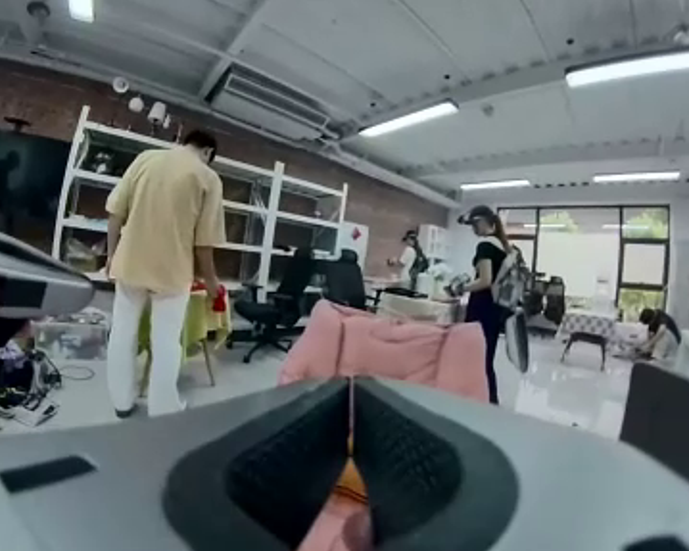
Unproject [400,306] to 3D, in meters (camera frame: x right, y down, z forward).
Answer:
(0.425, 0.241, 2.219)

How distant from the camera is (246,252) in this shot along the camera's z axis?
340.3 cm

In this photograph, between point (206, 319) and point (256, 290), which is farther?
point (256, 290)

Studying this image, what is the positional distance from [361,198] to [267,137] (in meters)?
1.80

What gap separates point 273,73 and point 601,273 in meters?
5.70

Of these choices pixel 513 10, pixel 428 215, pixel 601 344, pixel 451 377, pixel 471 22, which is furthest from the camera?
pixel 428 215

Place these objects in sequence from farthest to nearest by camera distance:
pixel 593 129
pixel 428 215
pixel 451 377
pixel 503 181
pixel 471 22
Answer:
pixel 428 215
pixel 503 181
pixel 593 129
pixel 471 22
pixel 451 377

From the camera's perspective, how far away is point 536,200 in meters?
4.53

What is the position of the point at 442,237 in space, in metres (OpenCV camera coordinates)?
(1.855, -0.702, 5.290)

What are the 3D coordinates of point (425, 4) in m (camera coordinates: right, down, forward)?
(0.549, -1.856, 1.456)

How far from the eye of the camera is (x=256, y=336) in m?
2.83

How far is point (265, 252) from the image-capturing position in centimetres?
304.3

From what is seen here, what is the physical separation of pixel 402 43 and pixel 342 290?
232.9 centimetres

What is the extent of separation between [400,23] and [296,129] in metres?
1.89

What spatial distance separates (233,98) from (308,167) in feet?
4.86

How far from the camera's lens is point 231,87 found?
93.98 inches

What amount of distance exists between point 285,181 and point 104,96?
2154 mm

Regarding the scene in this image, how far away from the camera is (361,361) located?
101.7 centimetres

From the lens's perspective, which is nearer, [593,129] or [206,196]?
[206,196]

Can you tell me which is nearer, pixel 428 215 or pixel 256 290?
pixel 256 290

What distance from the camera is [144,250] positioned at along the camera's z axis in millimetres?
1235

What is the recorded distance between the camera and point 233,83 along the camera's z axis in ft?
7.81

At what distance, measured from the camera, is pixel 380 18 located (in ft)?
5.44
